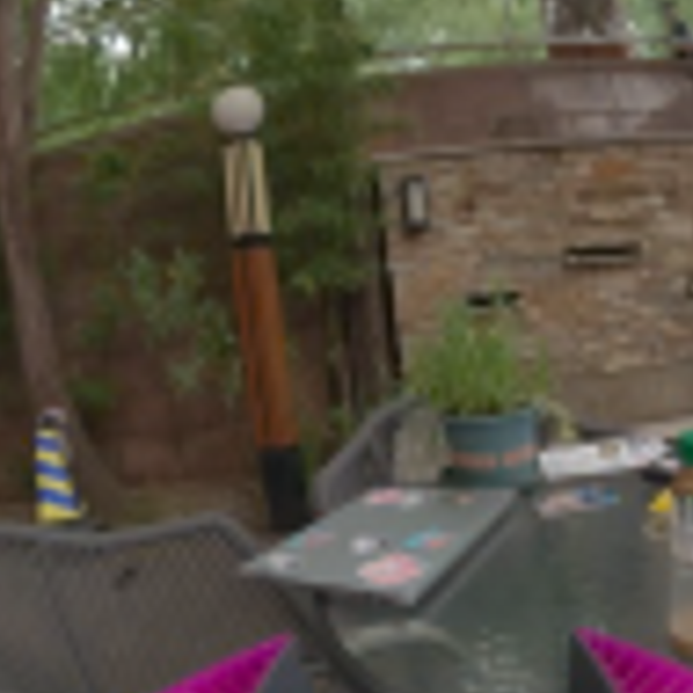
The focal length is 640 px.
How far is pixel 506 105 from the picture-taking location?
12.238 ft

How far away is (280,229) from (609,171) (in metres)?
2.127

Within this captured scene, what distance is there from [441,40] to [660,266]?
6.616 ft

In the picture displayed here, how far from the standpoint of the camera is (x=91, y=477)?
3.119 meters

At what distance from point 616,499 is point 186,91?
310.8cm

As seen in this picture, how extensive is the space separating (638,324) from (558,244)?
732 mm

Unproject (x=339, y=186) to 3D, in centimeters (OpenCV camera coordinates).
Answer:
(-4.9, -79.9, 311.7)

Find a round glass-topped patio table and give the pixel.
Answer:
[528,638]

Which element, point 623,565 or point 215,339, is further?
point 215,339

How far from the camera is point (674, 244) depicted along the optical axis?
12.122 feet

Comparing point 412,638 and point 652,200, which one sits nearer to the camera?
point 412,638

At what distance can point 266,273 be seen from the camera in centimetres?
285.2

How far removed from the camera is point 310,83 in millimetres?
3083

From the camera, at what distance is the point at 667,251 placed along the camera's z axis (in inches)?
145.76

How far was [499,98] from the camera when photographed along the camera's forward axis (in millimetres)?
3731

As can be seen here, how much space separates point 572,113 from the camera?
3.709 m

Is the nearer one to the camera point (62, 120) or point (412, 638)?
point (412, 638)

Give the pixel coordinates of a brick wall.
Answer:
(601, 222)

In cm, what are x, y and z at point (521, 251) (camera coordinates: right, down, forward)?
(105.3, -59.1, 376.9)
